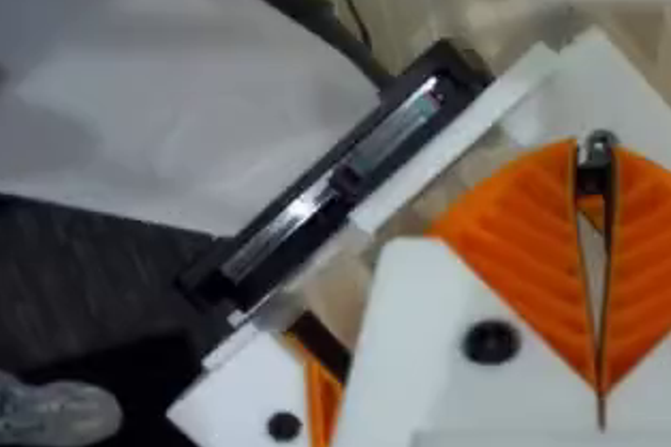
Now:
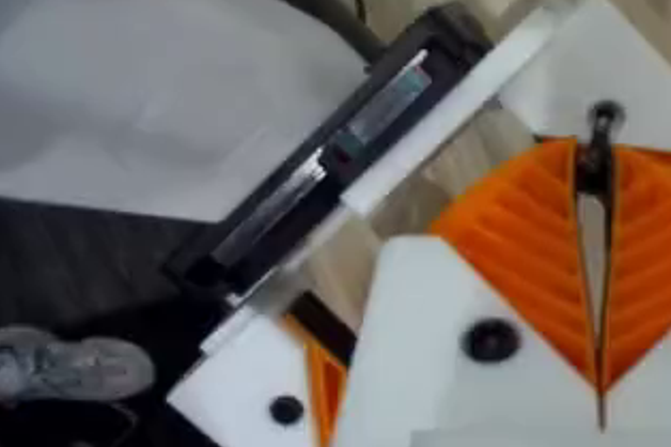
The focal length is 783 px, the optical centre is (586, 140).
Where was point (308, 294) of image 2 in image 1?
[309, 313]
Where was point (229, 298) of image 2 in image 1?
[232, 316]
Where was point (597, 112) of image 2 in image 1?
[592, 139]
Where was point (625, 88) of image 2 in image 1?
[619, 118]
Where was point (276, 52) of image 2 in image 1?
[300, 76]
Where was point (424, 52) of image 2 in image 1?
[433, 79]
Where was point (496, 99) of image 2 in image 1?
[499, 125]
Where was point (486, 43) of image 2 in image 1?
[488, 76]
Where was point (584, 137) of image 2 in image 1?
[582, 155]
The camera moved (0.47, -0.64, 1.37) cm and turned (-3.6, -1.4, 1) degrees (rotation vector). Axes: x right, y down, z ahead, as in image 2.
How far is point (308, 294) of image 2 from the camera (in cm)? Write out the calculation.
Same point in image 1: (309, 313)
Lens distortion: small
Corrected for the turn = (309, 313) rotated by (3.6, 1.4, -1) degrees = (336, 265)
Disparity in y = 265 − 294 = -29 px
Pixels from centre = 265 − 140 = 125 px
Depth = (focal length × move down − pixels from centre × move ahead) ÷ disparity = (783 × (-0.64) − 125 × 1.37) ÷ (-29) = (-501.12 − 171.25) ÷ (-29) = -672.37 ÷ (-29) = 23.2 cm
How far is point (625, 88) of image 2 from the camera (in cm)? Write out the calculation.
Same point in image 1: (619, 118)
Lens distortion: small
Corrected for the turn = (619, 118) rotated by (3.6, 1.4, -1) degrees = (638, 68)
Disparity in y = 68 − 88 = -20 px
Pixels from centre = 68 − 140 = -72 px
Depth = (focal length × move down − pixels from centre × move ahead) ÷ disparity = (783 × (-0.64) − (-72) × 1.37) ÷ (-20) = (-501.12 − (-98.64)) ÷ (-20) = -402.48 ÷ (-20) = 20.1 cm
